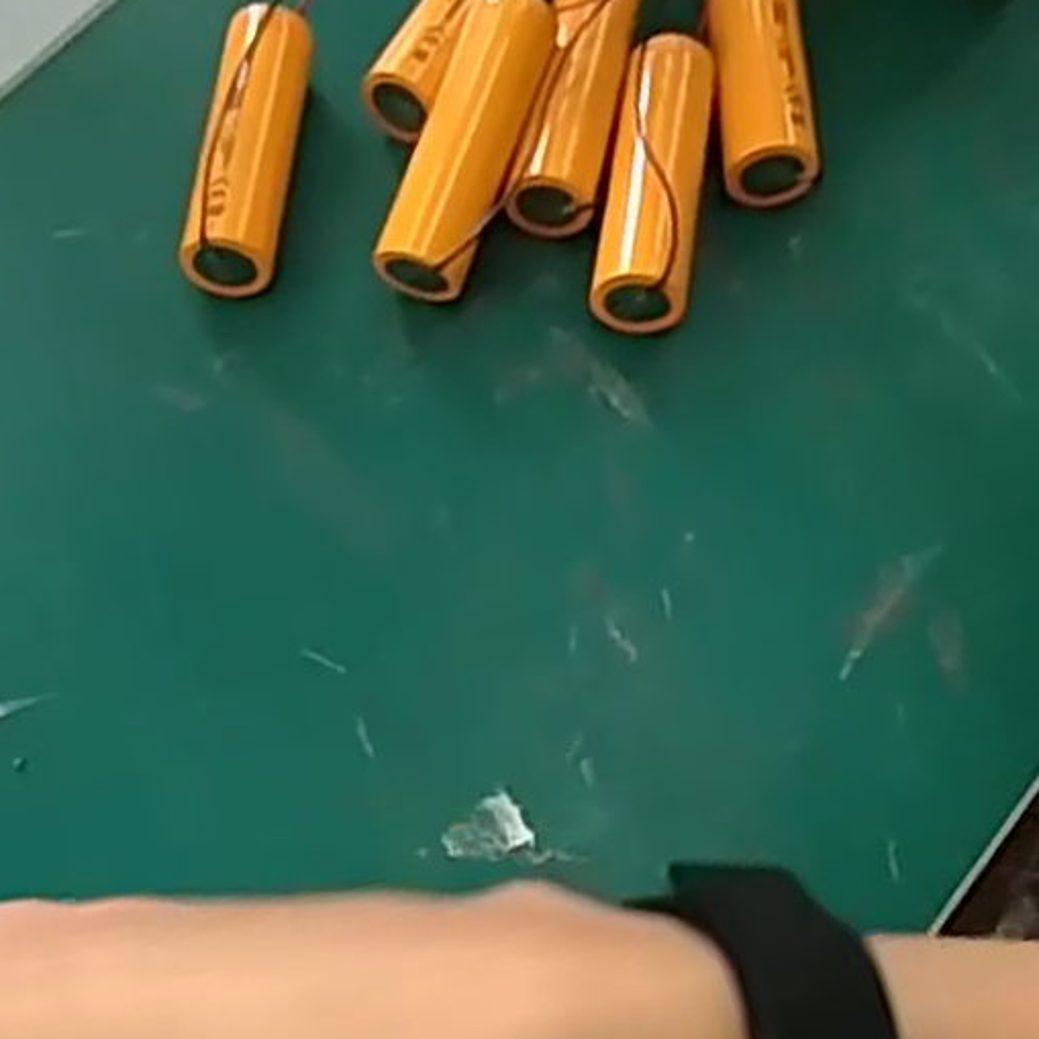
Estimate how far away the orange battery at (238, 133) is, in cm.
35.2
